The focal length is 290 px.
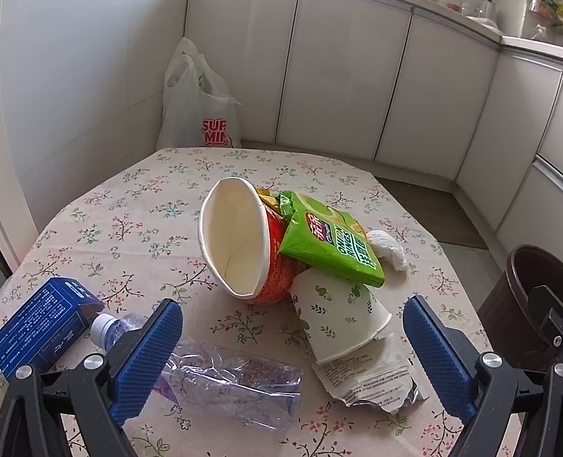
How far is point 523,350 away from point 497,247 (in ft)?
2.20

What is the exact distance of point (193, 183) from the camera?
1.506 feet

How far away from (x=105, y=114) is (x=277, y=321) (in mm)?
648

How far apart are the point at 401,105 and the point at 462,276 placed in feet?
2.13

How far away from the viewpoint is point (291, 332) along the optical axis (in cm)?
26.9

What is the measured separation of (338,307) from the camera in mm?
234

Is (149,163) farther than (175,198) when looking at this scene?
Yes

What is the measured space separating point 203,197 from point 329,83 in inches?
29.10

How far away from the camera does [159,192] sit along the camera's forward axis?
43.0 centimetres

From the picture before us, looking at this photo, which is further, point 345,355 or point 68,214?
point 68,214

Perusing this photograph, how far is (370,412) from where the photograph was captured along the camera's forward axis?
0.20 m

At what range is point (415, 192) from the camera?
110.3 cm

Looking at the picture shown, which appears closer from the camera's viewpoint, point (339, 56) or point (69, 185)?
point (69, 185)

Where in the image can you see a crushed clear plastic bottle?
(229,381)

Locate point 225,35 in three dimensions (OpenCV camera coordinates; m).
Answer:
(-0.205, -0.681, 0.833)

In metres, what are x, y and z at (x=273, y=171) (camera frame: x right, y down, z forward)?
(-0.016, -0.105, 0.526)

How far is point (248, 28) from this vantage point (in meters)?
0.82

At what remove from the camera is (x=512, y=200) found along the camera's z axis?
71.5 cm
